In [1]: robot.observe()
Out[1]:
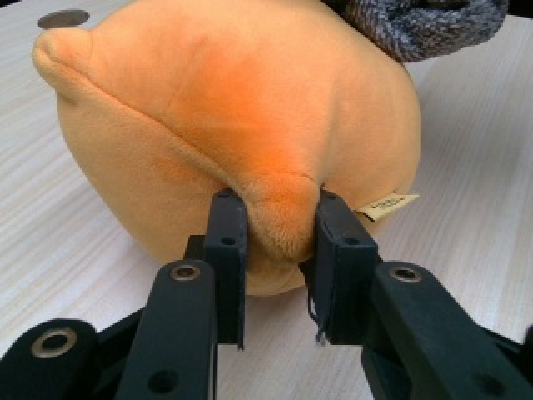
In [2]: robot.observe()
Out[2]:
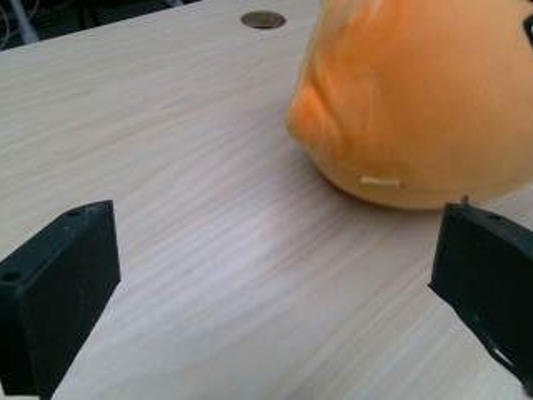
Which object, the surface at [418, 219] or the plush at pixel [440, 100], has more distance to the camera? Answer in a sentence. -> Comparing how far the surface at [418, 219] and the plush at pixel [440, 100] are from the camera, the farther is the surface at [418, 219].
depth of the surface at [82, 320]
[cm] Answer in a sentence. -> In camera coordinates, the surface at [82, 320] has a depth of 7.5 centimeters.
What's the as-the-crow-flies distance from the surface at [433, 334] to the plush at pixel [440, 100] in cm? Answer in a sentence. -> As the crow flies, the surface at [433, 334] to the plush at pixel [440, 100] is 10.6 centimeters.
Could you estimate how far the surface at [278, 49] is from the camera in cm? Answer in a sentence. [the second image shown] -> From the lens, the surface at [278, 49] is about 35.3 centimeters away.
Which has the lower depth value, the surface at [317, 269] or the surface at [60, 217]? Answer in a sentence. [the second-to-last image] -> Checking the surface at [317, 269] against the surface at [60, 217], the one with less depth is the surface at [317, 269].
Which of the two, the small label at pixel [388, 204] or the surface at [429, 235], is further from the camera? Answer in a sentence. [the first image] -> Between the small label at pixel [388, 204] and the surface at [429, 235], the greater distance from the camera belongs to the surface at [429, 235].
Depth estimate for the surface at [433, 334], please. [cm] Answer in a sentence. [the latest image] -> The surface at [433, 334] lies at roughly 17.4 centimeters from the camera.
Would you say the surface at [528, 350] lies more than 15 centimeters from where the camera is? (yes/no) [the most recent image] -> No
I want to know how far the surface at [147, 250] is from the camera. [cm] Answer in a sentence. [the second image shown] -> The z-distance from the camera to the surface at [147, 250] is 19.2 centimeters.
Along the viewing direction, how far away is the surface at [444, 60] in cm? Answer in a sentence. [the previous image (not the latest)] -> The camera sees the surface at [444, 60] at a depth of 30.4 centimeters.
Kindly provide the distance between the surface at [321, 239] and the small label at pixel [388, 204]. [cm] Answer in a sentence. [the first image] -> Between the surface at [321, 239] and the small label at pixel [388, 204], the distance is 4.7 centimeters.
